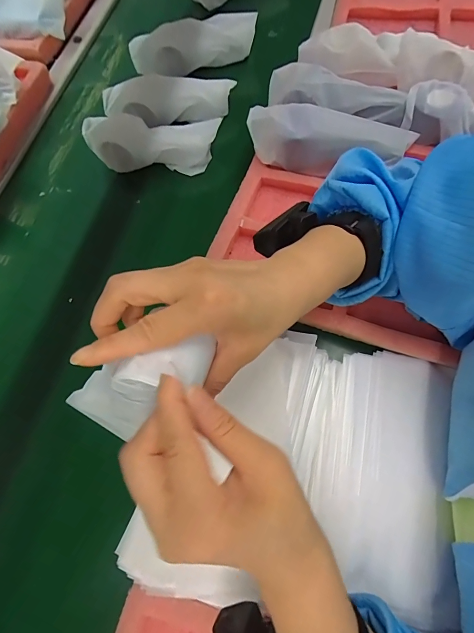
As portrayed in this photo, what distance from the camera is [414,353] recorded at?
1.159 ft

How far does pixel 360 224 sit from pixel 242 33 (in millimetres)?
441

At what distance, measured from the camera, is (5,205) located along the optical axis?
554 millimetres

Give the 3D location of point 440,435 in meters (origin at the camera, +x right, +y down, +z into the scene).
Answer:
(0.201, 0.117, 0.336)

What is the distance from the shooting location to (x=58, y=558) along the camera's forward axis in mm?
641

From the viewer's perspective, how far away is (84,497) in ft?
2.476

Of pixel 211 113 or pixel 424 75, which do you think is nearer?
pixel 424 75

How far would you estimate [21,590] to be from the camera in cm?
57.8

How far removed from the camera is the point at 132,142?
46.8 centimetres

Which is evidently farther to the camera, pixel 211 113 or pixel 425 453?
pixel 211 113

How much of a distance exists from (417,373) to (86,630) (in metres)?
0.677

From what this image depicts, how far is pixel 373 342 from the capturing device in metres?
0.365

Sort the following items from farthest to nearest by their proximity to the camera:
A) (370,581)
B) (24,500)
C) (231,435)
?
(24,500) → (370,581) → (231,435)

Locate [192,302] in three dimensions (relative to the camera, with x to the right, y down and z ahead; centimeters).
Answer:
(-2.6, -0.8, 19.5)

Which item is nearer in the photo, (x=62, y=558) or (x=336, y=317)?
(x=336, y=317)

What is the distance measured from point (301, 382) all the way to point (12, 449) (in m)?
0.714

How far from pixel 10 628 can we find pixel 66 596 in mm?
84

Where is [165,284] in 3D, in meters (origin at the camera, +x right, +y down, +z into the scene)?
(-0.043, -0.019, 0.204)

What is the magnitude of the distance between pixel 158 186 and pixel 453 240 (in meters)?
0.432

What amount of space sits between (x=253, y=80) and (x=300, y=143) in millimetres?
283

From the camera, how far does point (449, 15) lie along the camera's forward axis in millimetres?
516

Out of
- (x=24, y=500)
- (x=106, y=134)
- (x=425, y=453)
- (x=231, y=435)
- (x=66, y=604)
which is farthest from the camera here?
(x=24, y=500)

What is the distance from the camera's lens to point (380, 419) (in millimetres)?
350
